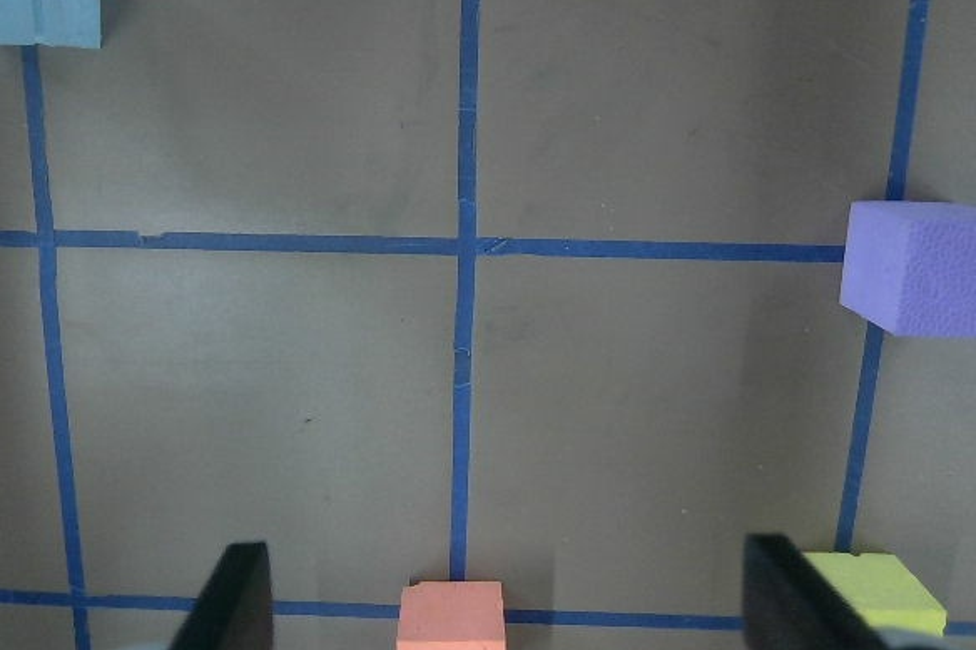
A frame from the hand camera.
**Question:** Measured only along the gripper's pointing direction, how far away from the fingertips is the block seen at column 450, row 630? Use centimetres. Answer in JSON.
**Answer:** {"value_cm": 26.2}

**Question:** Give the horizontal offset in the image from the fingertips to the block seen at column 450, row 630. Use centimetres. Answer in JSON. Positive means right.
**Answer:** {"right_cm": -1.0}

**Question:** The block seen at column 450, row 630: how far above or below the gripper axis, as the wrist camera sees it? Use centimetres. Answer in JSON. Count up as positive.
**Answer:** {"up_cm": -17.3}

